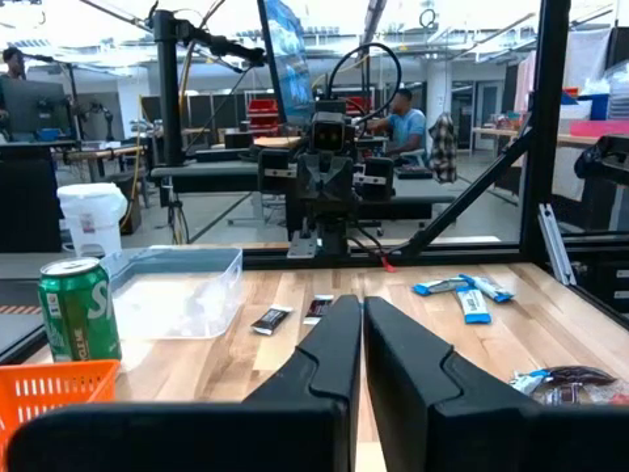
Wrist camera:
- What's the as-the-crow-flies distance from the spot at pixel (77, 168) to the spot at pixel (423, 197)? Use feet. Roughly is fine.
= 14
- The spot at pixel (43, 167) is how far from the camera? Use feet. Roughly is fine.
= 12
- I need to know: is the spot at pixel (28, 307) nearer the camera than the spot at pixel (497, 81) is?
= Yes.
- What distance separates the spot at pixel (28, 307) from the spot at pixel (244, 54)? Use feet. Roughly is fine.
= 8
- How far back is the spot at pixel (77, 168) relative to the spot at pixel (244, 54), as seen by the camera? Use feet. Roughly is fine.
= 10
